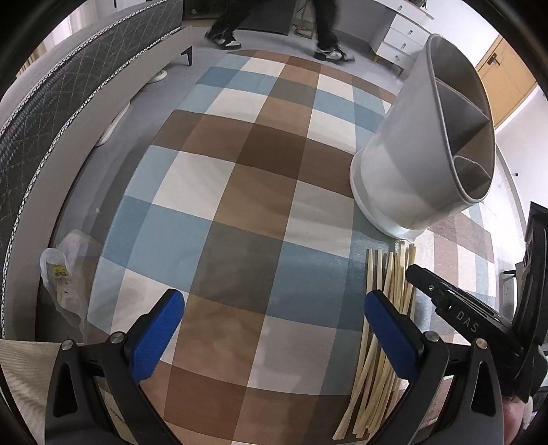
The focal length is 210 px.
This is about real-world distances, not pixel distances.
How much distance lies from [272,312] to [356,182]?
0.161 metres

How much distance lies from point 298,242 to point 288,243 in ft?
0.036

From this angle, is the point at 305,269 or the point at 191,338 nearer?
the point at 191,338

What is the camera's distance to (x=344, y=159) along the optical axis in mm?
251

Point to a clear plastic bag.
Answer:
(65,274)

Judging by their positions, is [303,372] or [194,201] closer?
[303,372]

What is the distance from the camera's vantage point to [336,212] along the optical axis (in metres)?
0.224

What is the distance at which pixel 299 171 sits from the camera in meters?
0.233

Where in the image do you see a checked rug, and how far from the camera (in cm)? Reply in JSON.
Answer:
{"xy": [239, 205], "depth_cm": 20.9}

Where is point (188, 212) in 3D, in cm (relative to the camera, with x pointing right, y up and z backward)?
(-8.3, 2.1, -19.7)

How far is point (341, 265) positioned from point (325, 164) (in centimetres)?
12.2

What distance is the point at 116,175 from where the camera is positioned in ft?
1.783

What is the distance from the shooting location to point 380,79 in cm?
105.9

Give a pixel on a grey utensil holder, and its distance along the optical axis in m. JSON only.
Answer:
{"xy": [427, 144], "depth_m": 0.106}

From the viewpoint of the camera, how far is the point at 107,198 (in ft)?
1.692

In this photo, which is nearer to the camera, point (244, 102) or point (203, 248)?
point (203, 248)

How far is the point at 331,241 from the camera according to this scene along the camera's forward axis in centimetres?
21.2

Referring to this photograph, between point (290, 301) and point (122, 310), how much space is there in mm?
163

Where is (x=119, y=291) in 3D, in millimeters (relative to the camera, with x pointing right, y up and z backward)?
(-148, -56, -159)

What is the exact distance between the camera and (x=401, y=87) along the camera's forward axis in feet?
3.611
